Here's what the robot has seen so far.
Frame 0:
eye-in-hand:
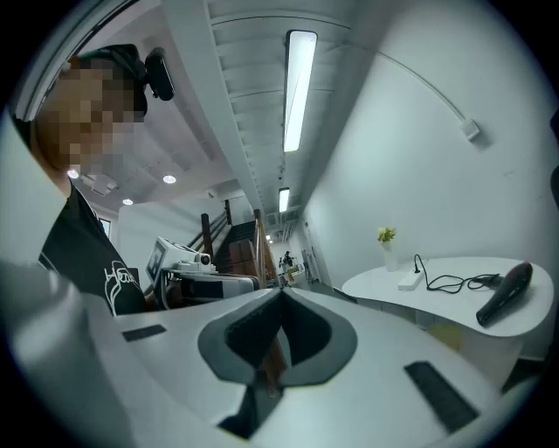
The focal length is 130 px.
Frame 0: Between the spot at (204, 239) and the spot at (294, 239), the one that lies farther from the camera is the spot at (294, 239).
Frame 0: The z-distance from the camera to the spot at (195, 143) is 5.7 feet.
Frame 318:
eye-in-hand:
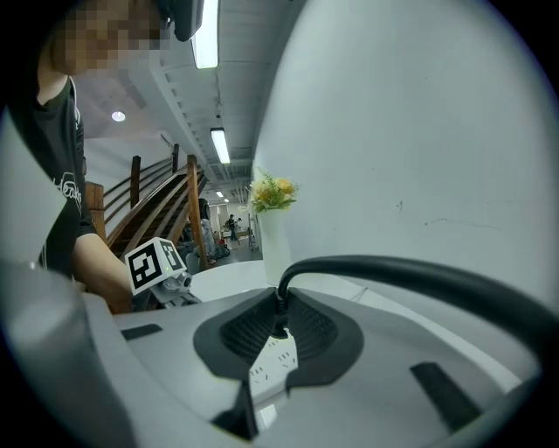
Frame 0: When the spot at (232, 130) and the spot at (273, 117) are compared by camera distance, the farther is the spot at (273, 117).
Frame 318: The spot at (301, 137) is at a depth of 2.0 feet.
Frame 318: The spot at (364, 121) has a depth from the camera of 0.9 feet.
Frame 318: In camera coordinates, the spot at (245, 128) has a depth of 6.7 feet.
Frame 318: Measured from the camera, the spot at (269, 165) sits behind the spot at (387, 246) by 3.6 feet.
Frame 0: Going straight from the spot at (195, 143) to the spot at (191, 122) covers 1.4 feet.
